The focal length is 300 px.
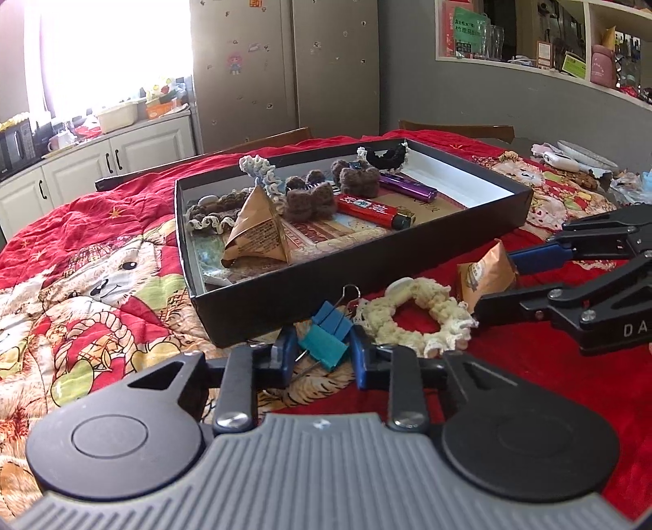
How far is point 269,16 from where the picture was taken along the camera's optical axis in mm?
961

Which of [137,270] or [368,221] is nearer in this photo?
[137,270]

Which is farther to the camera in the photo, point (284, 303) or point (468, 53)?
point (468, 53)

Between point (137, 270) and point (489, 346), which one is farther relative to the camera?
point (137, 270)

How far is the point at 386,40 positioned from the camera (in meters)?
1.251

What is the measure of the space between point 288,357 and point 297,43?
1383mm

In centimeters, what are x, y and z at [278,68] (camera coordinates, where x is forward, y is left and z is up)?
(111.2, 19.3, 82.2)

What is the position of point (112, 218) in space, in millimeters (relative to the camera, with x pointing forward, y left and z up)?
(305, 259, 50)

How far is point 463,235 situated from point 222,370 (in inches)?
7.73

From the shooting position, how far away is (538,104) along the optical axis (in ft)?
2.467

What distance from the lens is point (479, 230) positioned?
0.744 feet

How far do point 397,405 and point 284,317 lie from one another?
0.113 meters

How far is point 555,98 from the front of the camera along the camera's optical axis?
2.228 feet

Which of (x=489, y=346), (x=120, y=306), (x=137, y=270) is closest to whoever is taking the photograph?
(x=489, y=346)

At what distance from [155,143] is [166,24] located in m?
0.895

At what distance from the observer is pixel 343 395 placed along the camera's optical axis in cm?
13.8

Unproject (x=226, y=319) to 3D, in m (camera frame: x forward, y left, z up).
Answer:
(0.154, 0.051, -0.032)

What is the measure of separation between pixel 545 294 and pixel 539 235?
17.4cm

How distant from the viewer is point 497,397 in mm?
62

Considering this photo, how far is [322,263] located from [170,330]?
0.106m

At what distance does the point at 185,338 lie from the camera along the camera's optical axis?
0.549 feet

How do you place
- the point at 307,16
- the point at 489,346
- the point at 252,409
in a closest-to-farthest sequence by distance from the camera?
1. the point at 252,409
2. the point at 489,346
3. the point at 307,16

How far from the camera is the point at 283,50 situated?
1077mm
